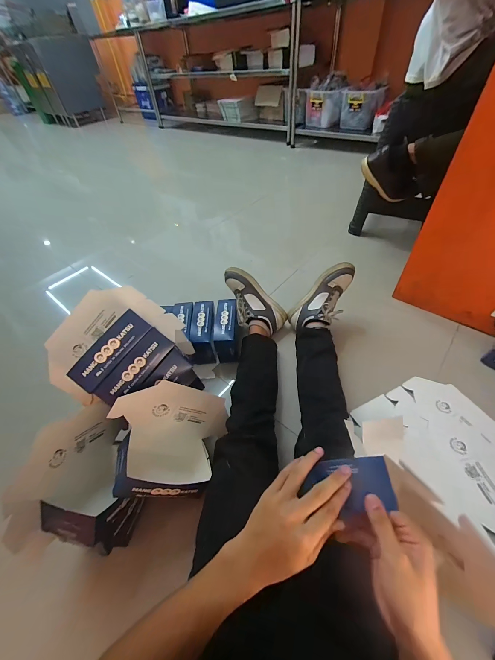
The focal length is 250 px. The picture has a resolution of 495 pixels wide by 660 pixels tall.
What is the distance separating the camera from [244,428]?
57.0cm

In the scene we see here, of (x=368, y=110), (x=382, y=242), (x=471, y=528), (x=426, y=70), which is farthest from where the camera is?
(x=368, y=110)

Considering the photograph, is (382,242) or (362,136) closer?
(382,242)

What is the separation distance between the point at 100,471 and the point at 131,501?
0.14 meters

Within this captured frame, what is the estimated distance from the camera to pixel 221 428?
2.109ft

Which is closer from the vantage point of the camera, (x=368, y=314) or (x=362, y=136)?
(x=368, y=314)

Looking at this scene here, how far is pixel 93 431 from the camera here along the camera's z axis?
56.9 centimetres

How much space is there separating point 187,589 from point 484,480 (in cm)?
63.3

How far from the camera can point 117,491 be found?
47.4 centimetres

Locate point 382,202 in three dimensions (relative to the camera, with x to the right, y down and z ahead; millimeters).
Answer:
(580, -545, 1095)

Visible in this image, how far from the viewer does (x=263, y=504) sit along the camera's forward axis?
0.33 m

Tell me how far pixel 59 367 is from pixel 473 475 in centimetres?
96.5

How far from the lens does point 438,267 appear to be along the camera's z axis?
0.83 m

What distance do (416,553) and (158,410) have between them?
0.47m

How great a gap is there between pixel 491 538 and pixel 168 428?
680 millimetres

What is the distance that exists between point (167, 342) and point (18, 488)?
350 mm

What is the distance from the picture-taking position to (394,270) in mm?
1101

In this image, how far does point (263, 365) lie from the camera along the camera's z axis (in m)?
0.68

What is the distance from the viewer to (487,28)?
2.390 ft

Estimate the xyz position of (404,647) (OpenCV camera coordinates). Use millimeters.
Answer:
(155, 313, 251)

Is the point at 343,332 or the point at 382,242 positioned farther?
the point at 382,242

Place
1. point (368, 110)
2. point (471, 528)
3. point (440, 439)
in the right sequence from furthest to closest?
point (368, 110)
point (440, 439)
point (471, 528)

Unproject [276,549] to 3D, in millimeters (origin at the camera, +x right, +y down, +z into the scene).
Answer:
(33, 249, 290)
